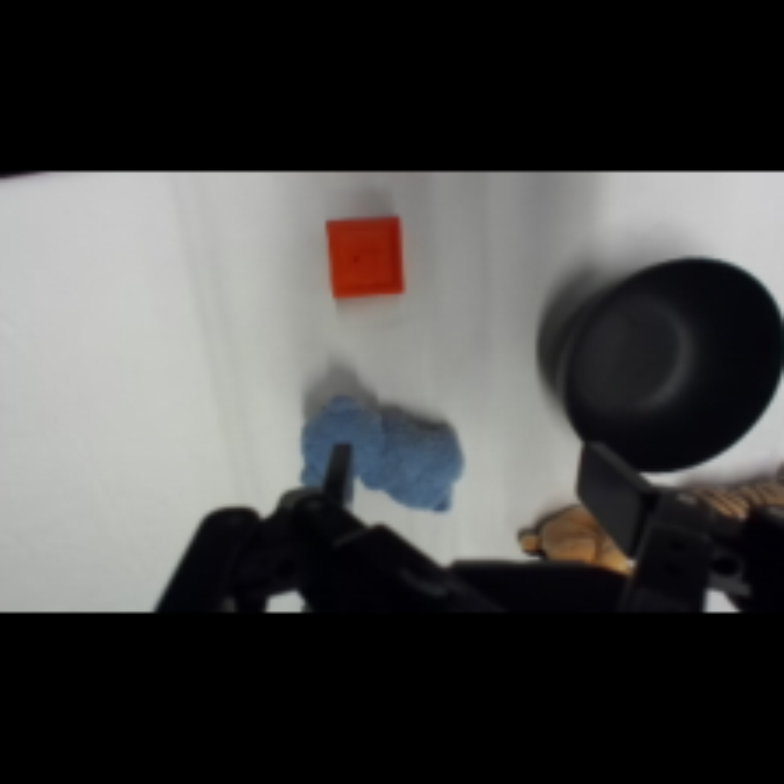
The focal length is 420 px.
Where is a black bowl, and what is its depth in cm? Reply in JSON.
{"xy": [673, 365], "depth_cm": 38.8}
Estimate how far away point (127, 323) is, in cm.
37.9
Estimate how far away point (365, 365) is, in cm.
39.2
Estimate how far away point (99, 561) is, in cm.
44.6
